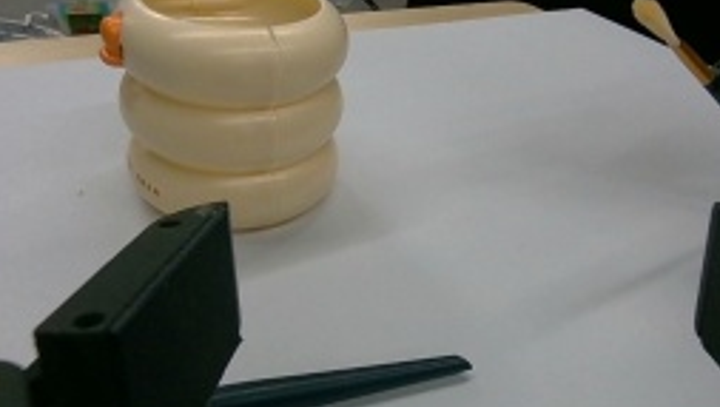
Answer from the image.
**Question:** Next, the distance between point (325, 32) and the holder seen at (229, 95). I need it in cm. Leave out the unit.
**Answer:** 5.1

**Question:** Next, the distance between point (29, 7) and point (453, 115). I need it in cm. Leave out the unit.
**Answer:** 212.9

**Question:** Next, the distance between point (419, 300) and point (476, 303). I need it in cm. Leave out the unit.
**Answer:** 2.6

